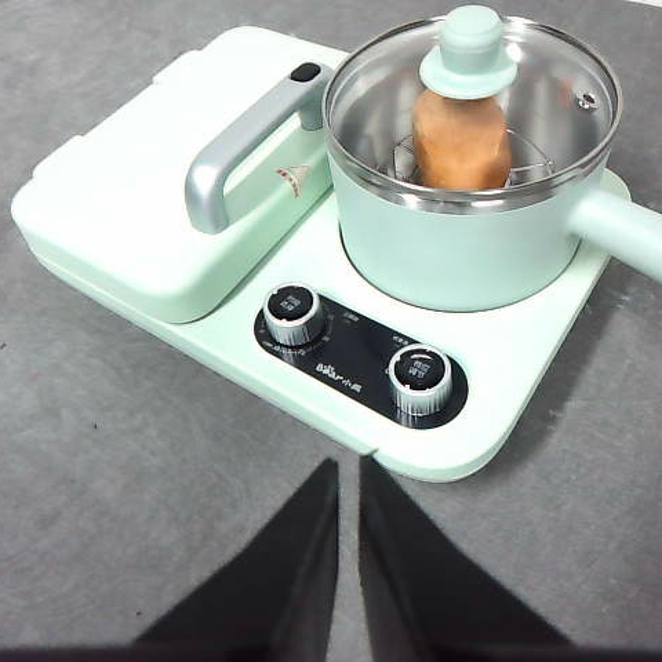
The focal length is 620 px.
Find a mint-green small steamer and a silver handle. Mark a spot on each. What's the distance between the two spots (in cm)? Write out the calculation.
Mint-green small steamer: at (453, 242), depth ≈ 31.7 cm
Silver handle: at (240, 151), depth ≈ 36.2 cm
Offset in the image plane ≈ 13.0 cm
Depth offset = 36.2 − 31.7 = 4.5 cm
Total distance = √(offset in the image plane² + depth offset²) = √(13.0² + 4.5²) = 13.8 cm
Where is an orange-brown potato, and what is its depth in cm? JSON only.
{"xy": [459, 142], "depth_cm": 33.1}
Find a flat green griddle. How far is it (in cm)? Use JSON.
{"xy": [157, 193], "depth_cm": 40.1}
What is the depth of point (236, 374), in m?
0.37
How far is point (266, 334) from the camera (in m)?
0.36
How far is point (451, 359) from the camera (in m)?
0.35
